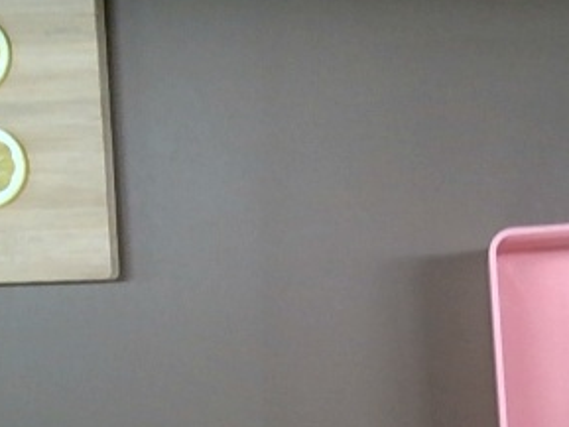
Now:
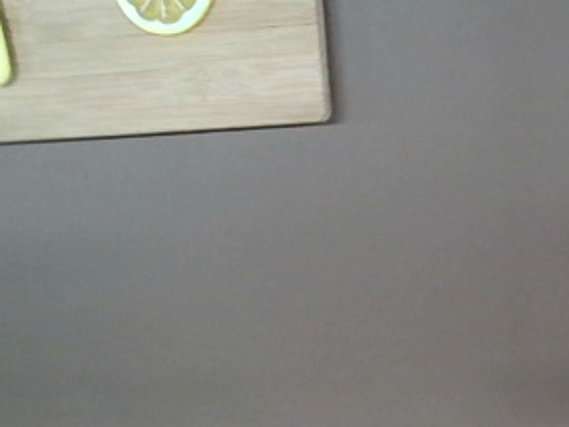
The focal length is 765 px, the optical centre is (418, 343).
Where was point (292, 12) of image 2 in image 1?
[87, 196]
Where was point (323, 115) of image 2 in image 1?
[111, 274]
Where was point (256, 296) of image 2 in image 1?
[50, 424]
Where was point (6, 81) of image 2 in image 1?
out of view
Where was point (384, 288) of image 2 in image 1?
[161, 418]
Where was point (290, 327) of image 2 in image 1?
out of view
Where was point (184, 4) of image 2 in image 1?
out of view
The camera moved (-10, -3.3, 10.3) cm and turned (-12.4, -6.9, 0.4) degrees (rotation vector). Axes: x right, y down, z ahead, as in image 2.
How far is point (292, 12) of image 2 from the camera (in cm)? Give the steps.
Match in image 1: (87, 196)
Lens distortion: small
Without the rotation = (87, 196) rotated by (12.4, 6.9, -0.4) degrees = (172, 27)
Parallax in x = 172 − 292 = -120 px
Pixels from centre = 172 − 418 = -246 px
Depth = (focal length × move right − pixels from centre × move ahead) ÷ parallax = (765 × (-10) − (-246) × 10.3) ÷ (-120) = (-7650 − (-2533.8)) ÷ (-120) = -5116.2 ÷ (-120) = 42.6 cm
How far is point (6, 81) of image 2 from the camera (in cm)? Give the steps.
Match in image 1: out of view, so can't triangulate
Estimated depth ≈ 44.6 cm
